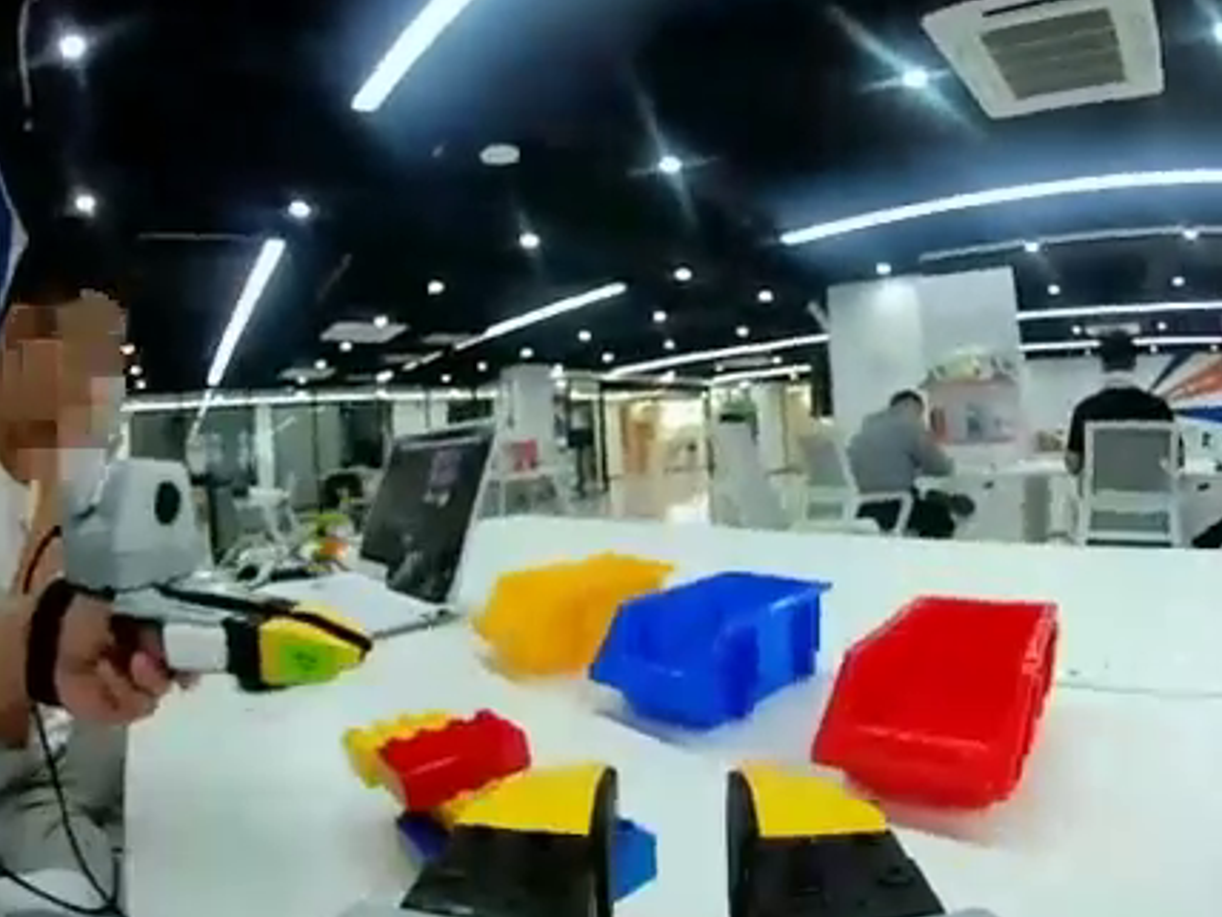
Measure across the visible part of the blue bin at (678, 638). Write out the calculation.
Actual span ≈ 17.0 cm
Edges: (608, 635), (814, 663)
Apparent span = √((814 - 608)² + (663 - 635)²) = 208 px
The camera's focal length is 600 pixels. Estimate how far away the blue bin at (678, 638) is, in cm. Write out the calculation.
Distance = focal length × actual span / apparent span = 600 × 17.0 / 208 = 49.0 cm
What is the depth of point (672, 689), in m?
0.403
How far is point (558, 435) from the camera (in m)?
5.361
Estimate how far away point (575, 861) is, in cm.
7.4
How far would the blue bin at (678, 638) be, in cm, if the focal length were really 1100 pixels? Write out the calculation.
Distance = focal length × actual span / apparent span = 1100 × 17.0 / 208 = 89.9 cm
